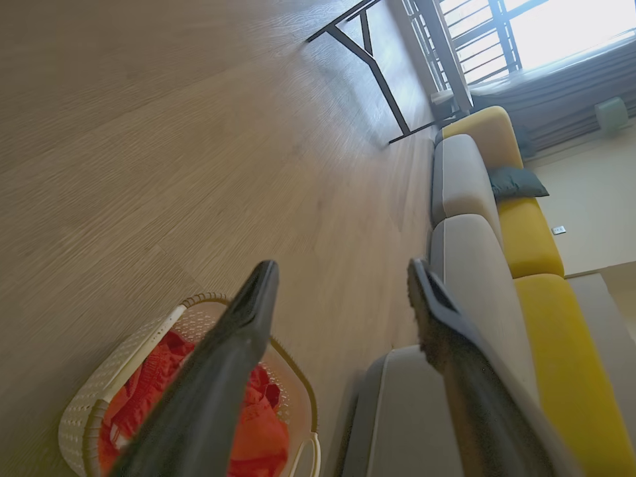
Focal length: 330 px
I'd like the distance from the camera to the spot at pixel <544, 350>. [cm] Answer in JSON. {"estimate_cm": 150.8}
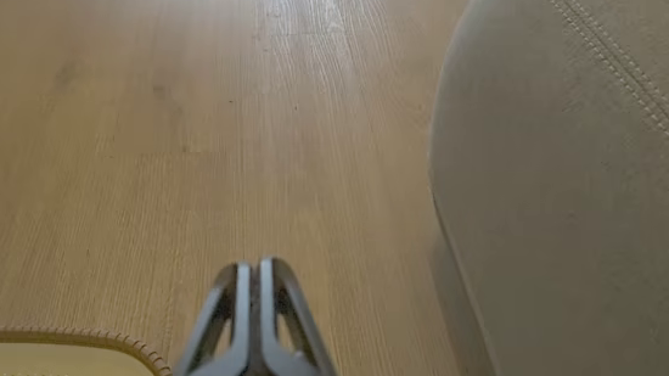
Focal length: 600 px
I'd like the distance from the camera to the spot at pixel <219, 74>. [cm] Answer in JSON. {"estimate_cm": 93.2}
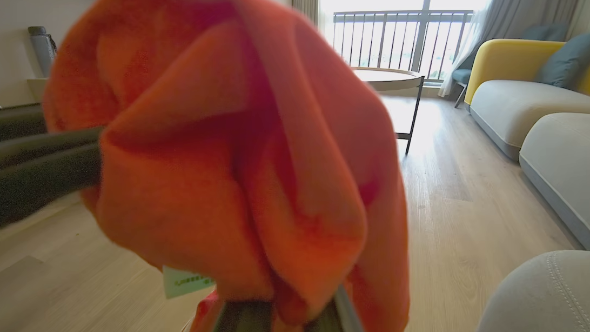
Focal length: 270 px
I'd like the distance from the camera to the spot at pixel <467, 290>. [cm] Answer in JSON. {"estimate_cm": 73.9}
